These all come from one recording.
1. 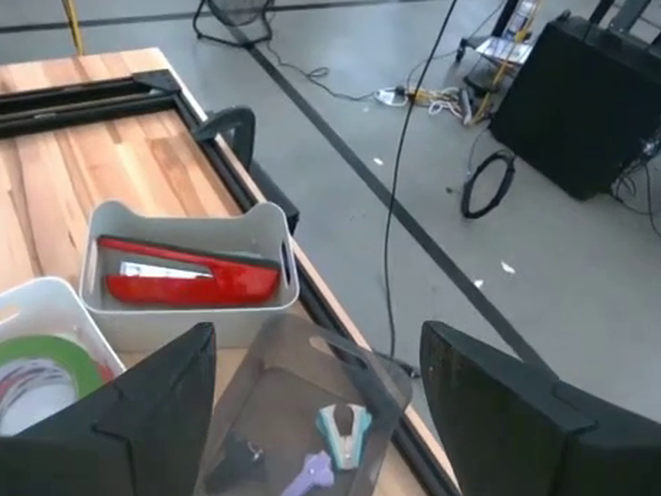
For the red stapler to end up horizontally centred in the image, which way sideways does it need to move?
right
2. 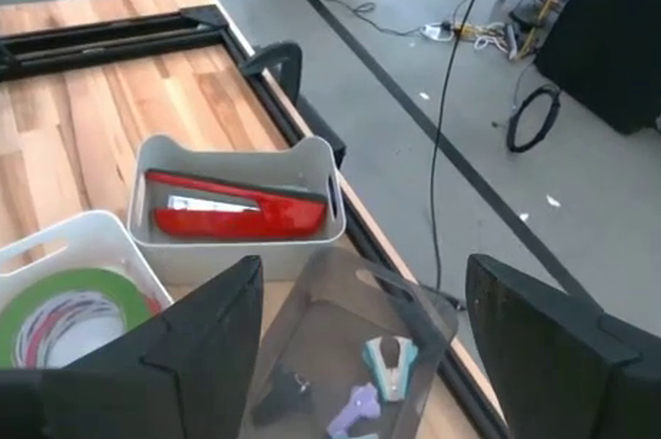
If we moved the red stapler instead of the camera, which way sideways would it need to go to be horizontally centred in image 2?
right
